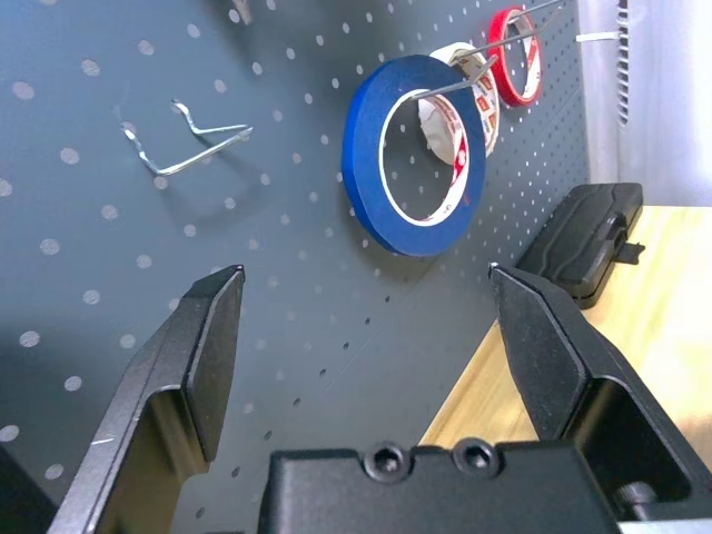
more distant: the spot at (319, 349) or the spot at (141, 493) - The spot at (319, 349)
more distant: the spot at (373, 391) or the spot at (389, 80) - The spot at (373, 391)
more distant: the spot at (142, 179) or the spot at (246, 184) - The spot at (246, 184)
